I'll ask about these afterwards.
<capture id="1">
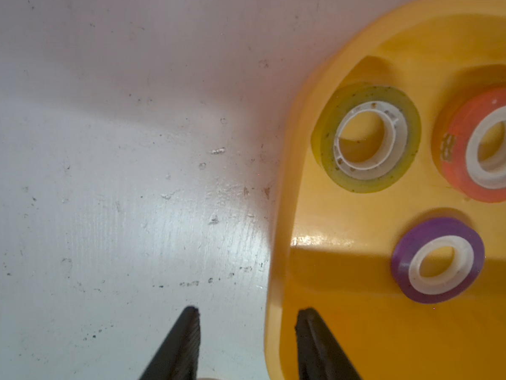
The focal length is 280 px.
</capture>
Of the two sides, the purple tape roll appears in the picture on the right.
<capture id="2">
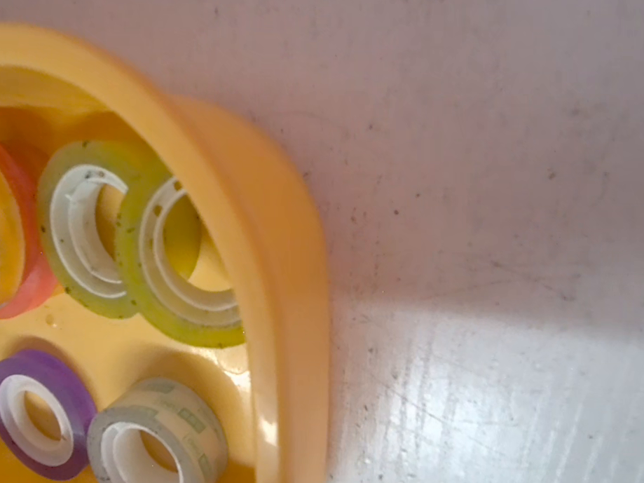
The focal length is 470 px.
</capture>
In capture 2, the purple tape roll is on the left.
